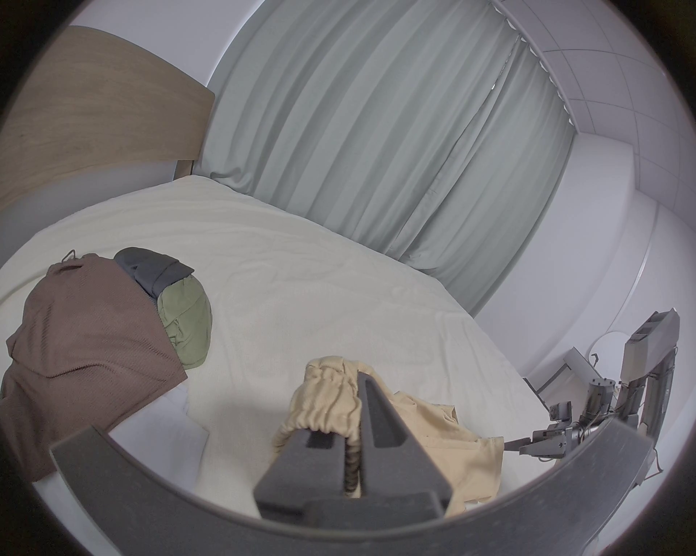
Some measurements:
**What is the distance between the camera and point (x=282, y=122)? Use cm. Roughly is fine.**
80

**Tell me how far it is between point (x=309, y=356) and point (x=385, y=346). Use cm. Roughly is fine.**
21

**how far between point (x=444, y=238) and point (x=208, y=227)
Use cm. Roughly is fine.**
146

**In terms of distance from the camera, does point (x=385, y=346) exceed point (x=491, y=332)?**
No

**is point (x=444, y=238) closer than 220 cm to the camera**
Yes

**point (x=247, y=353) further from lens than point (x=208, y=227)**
No

